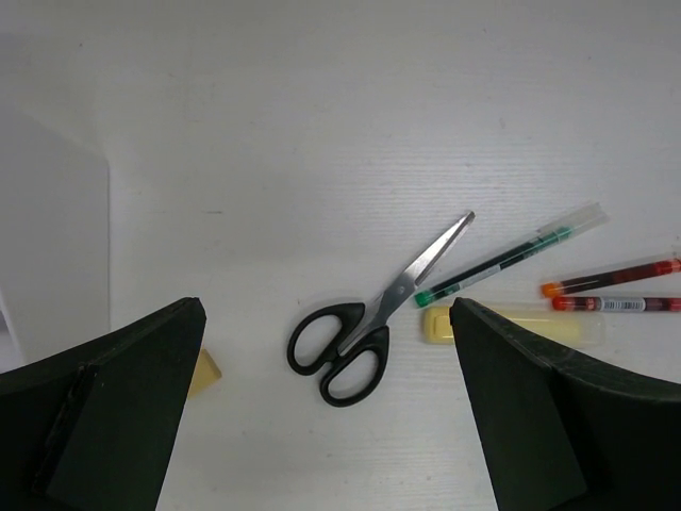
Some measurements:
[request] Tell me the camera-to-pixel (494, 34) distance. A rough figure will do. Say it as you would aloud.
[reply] two hundred eighty-six millimetres
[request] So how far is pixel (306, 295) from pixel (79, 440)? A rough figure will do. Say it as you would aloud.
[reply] one hundred ninety-eight millimetres
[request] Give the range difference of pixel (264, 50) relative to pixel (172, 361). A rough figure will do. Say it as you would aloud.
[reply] one hundred fifty-eight millimetres
